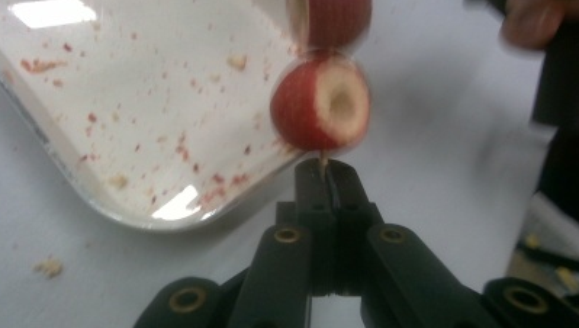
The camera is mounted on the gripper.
Depth comparison of point (151, 5) and point (174, 145): the farther is point (151, 5).
From where the picture was taken, point (354, 260) is about 77 mm away.
Looking at point (186, 185) and point (356, 115), the one further back is point (186, 185).
In this image, the depth of point (357, 121) is roughly 90 mm.
The vector from point (174, 145) to point (357, 121) has a length of 77 mm.
Point (354, 260) lies at a distance from point (356, 115) of about 40 mm.
Along the camera's viewing axis, point (331, 100) is 87 mm out.
The 3D distance between point (331, 100) and point (186, 185) comes to 68 mm.
